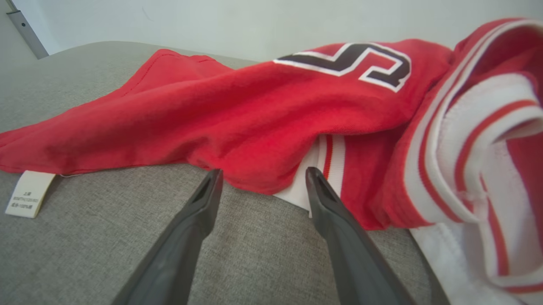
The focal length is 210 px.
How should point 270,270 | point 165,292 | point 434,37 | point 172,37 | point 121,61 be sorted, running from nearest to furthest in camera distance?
point 165,292
point 270,270
point 121,61
point 434,37
point 172,37

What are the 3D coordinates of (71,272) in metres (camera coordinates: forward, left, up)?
(0.112, 0.114, -0.069)

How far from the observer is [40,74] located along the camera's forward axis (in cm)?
24.3

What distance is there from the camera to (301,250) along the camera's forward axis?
11.5cm

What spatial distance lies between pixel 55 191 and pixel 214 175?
13.5cm

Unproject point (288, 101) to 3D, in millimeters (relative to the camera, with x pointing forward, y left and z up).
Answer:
(118, -10, 28)

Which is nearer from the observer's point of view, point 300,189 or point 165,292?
point 165,292

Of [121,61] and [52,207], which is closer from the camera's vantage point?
[52,207]

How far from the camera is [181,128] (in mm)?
140

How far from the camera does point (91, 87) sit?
21.7 centimetres

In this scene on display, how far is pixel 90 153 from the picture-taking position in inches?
5.65

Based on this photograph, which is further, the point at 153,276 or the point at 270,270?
the point at 270,270

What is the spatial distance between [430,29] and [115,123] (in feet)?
1.571

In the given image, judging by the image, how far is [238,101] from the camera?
0.411 feet

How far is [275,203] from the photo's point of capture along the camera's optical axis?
0.132 meters

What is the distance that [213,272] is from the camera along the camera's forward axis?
0.359ft

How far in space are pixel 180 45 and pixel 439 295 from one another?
2.116ft

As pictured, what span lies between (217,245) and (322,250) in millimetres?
58

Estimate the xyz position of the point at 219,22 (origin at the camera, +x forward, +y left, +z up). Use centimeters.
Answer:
(46.6, 11.6, 29.2)

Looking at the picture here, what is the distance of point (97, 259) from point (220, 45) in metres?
0.501

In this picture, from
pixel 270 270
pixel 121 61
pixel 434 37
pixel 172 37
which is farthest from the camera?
pixel 172 37

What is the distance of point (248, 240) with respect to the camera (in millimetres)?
118
